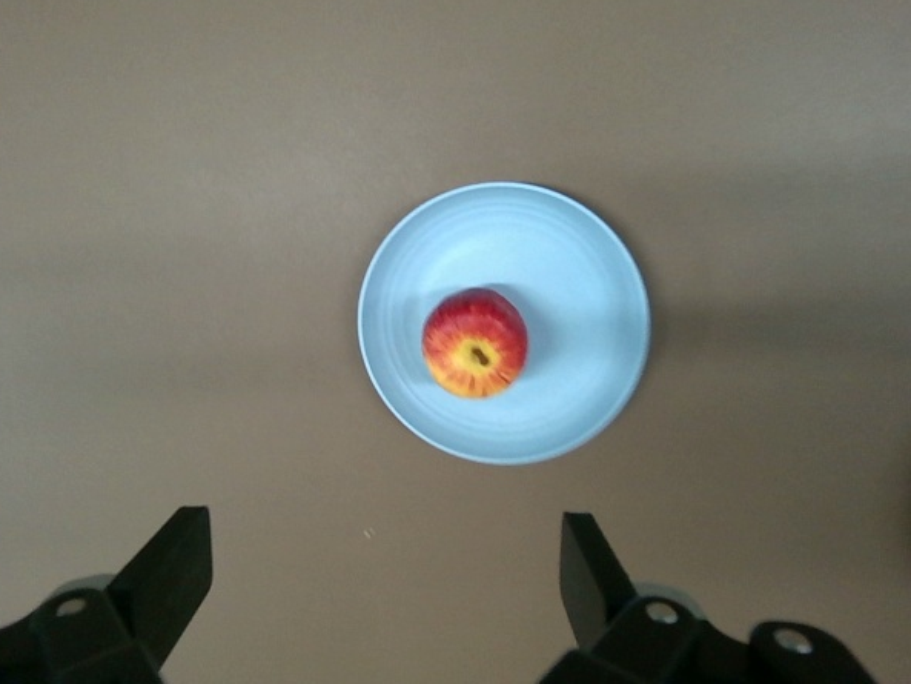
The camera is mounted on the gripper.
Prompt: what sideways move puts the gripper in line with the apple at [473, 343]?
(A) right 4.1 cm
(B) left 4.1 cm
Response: A

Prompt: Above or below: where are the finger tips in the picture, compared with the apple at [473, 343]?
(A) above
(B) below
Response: B

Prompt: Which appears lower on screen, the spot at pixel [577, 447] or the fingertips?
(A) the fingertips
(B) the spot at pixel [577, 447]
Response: A

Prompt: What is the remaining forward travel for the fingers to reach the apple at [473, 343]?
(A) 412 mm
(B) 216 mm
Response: B

